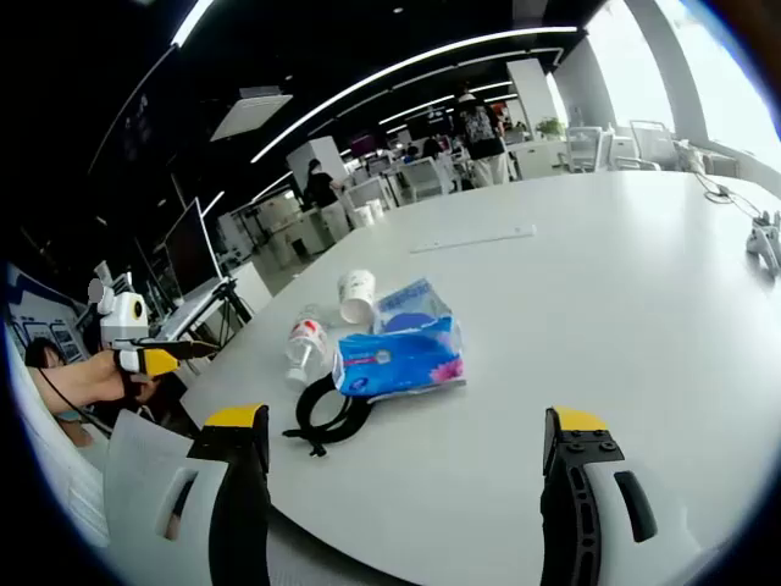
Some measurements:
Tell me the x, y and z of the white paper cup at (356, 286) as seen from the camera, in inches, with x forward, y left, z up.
(16.9, 3.0, 0.7)
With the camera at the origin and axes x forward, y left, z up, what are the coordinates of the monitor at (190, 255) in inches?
(22.1, 24.6, 4.9)
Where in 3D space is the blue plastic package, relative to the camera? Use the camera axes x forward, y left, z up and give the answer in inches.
(10.9, 0.4, -2.7)
